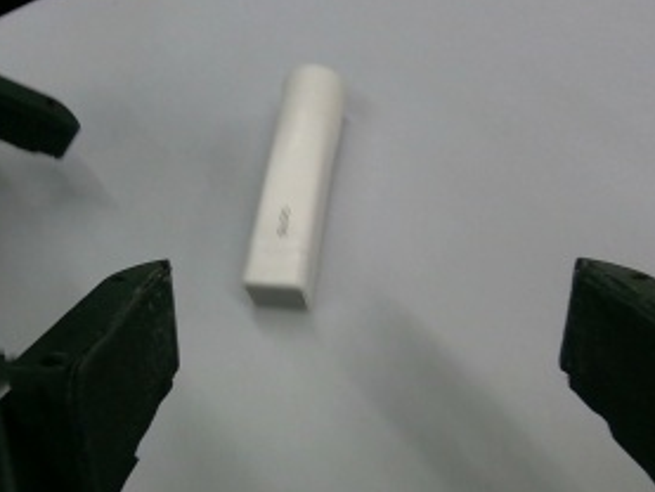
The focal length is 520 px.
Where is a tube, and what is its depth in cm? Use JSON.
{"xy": [292, 199], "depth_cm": 16.5}
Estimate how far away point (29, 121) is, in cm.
17.6
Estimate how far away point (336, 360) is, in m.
0.156
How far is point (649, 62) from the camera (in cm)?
20.4
